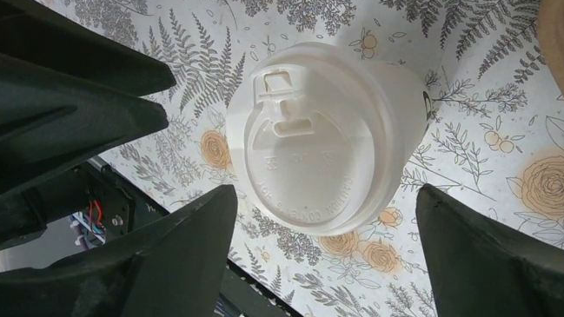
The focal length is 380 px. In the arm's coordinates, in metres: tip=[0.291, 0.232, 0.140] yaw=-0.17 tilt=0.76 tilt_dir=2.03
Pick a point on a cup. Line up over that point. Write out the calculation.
Cup: at (327, 116)
Spot straight below the gripper: (341, 175)
Error right in the image ≈ -0.007 m
Error up in the image ≈ 0.025 m
Image right, in the arm's axes = (cos(yaw), sin(yaw)) = (cos(-0.17), sin(-0.17)) = (0.986, -0.169)
Image up, in the arm's axes = (-sin(yaw), cos(yaw)) = (0.169, 0.986)
Move = error right · image right + error up · image up = -0.007 · (0.986, -0.169) + 0.025 · (0.169, 0.986) = (-0.003, 0.026) m
Target = tip + move = (0.291, 0.232) + (-0.003, 0.026) = (0.288, 0.258) m
Length of the move = √((-0.003)² + 0.026²) = 0.026 m
Lined up to begin with (within 0.02 m)? 0.026 ≥ 0.02, so no
